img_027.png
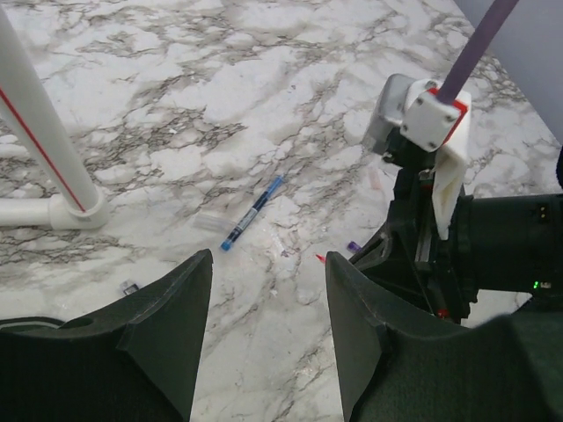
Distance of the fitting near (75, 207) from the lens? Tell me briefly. About 0.290 meters.
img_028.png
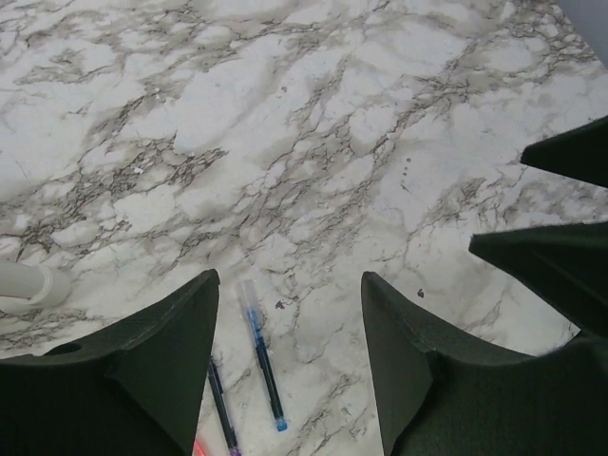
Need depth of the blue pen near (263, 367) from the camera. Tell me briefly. Maybe 0.347 meters.
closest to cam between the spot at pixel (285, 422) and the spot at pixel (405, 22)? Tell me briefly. Looks like the spot at pixel (285, 422).
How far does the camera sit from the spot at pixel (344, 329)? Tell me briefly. Its depth is about 0.375 meters.
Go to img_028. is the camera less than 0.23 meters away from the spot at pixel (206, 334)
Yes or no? Yes
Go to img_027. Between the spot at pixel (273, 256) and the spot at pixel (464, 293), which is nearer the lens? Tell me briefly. The spot at pixel (464, 293) is closer to the camera.
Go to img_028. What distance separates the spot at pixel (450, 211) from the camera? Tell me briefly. Looks like 0.433 meters.
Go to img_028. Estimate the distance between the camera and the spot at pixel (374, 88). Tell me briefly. 0.455 meters, roughly.
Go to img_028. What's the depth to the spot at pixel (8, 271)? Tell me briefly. I'd estimate 0.246 meters.
